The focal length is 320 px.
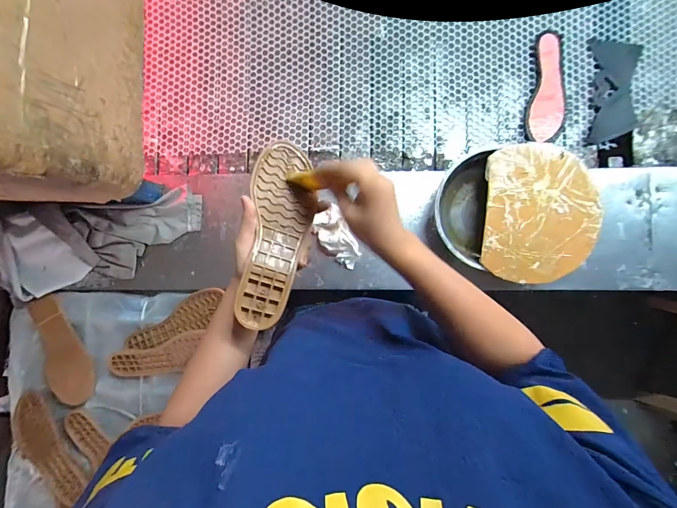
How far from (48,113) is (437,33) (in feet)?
2.275

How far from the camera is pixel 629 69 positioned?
656 mm

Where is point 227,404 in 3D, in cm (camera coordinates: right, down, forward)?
(-8.5, 11.6, 24.9)

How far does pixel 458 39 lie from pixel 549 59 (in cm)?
18.6

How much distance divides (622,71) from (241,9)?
0.805m

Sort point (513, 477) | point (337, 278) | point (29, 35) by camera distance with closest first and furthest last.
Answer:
point (513, 477) → point (29, 35) → point (337, 278)

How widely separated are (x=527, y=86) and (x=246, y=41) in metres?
0.601

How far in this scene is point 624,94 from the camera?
0.654 metres

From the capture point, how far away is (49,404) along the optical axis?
2.171 ft

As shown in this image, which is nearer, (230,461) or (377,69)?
(230,461)

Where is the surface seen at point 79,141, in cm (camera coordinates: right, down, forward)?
(-35.5, -15.4, 44.1)

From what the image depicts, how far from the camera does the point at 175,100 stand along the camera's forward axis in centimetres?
69.3

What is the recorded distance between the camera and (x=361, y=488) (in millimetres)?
186

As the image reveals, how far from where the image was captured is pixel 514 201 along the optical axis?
1.852ft

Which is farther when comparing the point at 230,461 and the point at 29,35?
the point at 29,35

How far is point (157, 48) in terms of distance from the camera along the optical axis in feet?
2.253

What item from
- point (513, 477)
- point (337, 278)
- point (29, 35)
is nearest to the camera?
point (513, 477)

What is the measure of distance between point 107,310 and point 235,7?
2.304ft

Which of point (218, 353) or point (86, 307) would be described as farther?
point (86, 307)

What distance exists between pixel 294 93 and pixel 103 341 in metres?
0.655

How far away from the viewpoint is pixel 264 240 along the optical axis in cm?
39.4

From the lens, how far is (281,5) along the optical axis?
0.691 m

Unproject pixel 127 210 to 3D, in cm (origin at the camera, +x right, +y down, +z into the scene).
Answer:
(-42.0, -8.6, 64.3)
